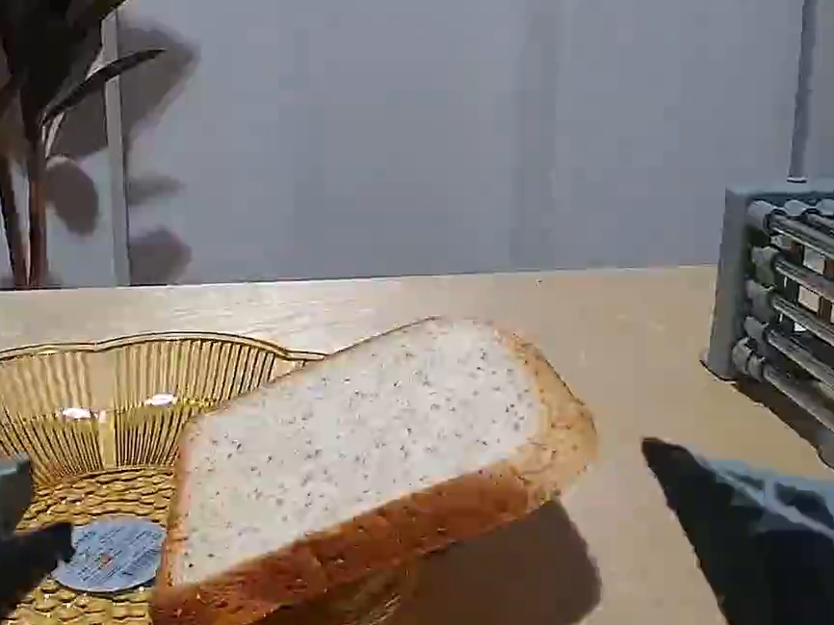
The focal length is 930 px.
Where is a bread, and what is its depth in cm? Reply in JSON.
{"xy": [399, 448], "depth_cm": 27.8}
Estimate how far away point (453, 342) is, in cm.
32.6
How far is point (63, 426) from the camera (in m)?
0.361
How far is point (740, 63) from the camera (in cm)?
171.3
